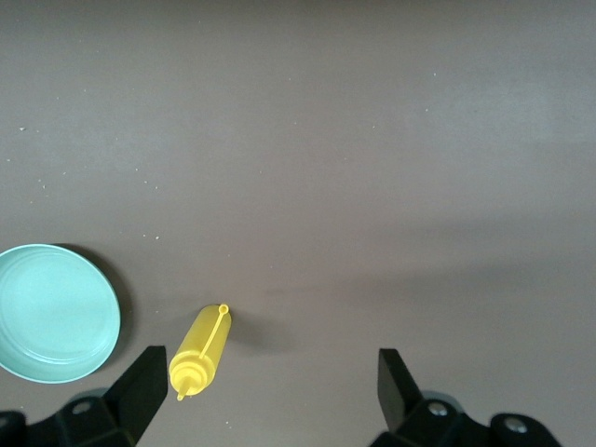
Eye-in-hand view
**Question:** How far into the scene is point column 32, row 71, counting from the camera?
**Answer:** About 46.1 centimeters

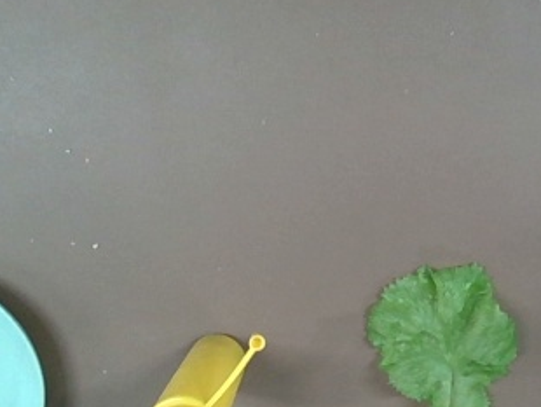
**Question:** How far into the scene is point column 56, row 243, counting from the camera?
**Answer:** About 57.3 centimeters

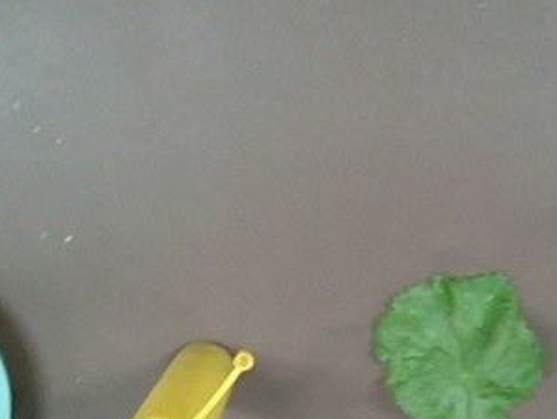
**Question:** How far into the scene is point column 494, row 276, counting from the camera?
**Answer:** About 50.1 centimeters

